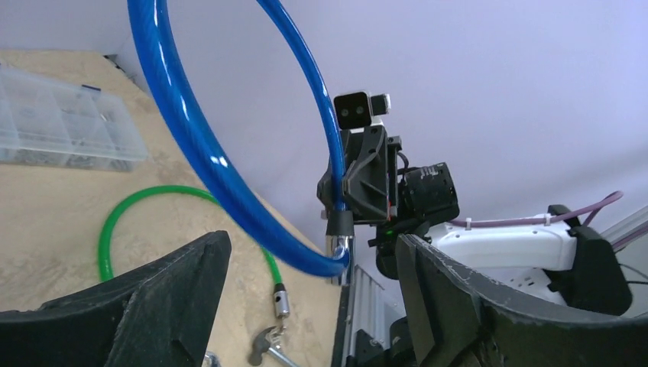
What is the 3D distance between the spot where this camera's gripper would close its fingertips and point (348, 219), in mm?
123

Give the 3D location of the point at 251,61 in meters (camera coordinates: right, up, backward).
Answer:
(-0.160, 0.257, -0.686)

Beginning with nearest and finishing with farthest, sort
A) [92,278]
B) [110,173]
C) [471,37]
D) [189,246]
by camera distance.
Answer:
[189,246] → [92,278] → [110,173] → [471,37]

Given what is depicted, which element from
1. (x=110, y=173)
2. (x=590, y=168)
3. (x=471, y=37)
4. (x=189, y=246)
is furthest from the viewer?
(x=590, y=168)

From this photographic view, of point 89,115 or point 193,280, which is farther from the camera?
point 89,115

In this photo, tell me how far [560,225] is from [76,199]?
614 millimetres

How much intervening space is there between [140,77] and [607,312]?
918 millimetres

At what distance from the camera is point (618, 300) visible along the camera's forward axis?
400 mm

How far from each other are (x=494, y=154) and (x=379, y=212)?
48.5 cm

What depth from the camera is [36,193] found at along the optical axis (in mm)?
385

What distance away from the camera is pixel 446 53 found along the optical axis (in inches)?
24.71

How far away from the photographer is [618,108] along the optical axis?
0.614 m

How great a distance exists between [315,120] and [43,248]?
500 millimetres

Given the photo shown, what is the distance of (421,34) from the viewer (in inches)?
24.51

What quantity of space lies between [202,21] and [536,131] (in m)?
0.712

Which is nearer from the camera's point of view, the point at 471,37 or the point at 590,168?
the point at 471,37

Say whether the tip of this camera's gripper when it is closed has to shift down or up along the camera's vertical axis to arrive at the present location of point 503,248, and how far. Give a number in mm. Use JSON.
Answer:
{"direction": "down", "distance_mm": 58}

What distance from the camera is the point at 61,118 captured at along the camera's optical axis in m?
0.427

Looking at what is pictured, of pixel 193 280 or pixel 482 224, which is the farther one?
pixel 482 224

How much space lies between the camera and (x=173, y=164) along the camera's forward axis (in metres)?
0.597

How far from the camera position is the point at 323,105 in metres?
0.260

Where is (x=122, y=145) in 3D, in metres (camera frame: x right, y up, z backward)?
(-0.300, 0.057, -0.477)

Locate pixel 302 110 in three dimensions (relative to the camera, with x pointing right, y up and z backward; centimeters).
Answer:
(-5.4, 15.9, -70.8)

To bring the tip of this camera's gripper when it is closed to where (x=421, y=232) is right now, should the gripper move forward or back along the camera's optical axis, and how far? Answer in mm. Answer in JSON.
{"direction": "forward", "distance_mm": 274}

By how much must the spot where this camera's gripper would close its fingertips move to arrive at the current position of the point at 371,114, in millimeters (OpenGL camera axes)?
(58, 106, -234)

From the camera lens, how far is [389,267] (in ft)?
1.457

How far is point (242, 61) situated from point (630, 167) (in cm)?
81.1
